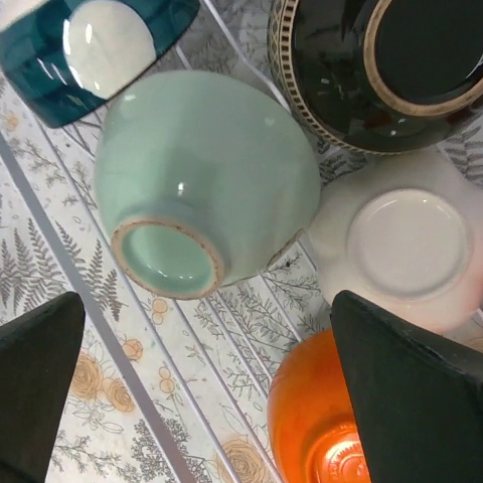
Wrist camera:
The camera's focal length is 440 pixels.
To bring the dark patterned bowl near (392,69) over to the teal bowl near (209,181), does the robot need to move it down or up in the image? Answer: down
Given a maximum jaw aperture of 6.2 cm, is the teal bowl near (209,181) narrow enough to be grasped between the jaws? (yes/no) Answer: no
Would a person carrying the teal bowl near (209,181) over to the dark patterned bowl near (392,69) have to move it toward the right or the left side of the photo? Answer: right
